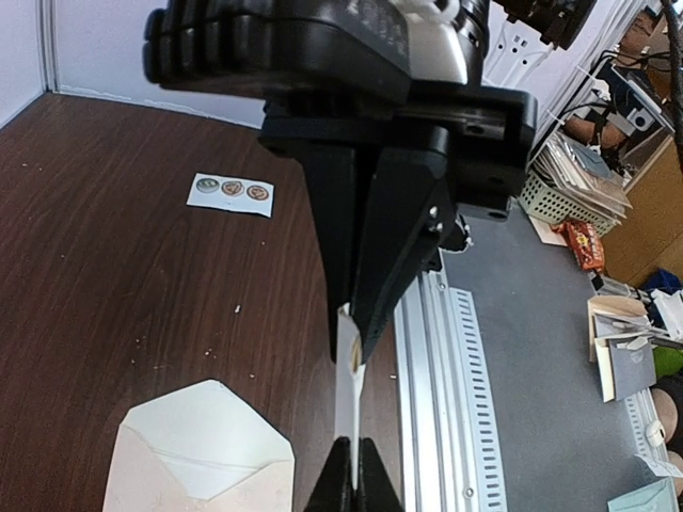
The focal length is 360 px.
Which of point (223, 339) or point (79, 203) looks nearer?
point (223, 339)

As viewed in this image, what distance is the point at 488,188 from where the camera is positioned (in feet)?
0.446

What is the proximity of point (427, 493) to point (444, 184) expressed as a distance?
0.324 m

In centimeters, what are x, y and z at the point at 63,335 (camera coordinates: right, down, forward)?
(-28.7, 6.9, 27.5)

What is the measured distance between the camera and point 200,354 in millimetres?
323

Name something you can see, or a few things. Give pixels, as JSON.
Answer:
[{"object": "letter", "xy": [348, 411]}]

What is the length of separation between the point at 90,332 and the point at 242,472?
0.202m

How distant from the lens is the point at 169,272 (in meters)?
0.365

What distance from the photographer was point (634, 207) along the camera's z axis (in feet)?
6.824

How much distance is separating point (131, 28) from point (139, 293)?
510 mm

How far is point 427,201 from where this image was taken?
0.105m

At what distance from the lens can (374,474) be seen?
0.235ft

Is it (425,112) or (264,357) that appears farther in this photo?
(264,357)

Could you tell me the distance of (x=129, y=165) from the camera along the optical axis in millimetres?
439

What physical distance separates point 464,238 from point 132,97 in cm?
68.7

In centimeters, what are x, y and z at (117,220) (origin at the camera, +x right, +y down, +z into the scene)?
(-28.9, -5.8, 37.9)

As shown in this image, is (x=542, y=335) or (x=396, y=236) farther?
(x=542, y=335)

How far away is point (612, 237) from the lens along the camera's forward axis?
225.4 cm
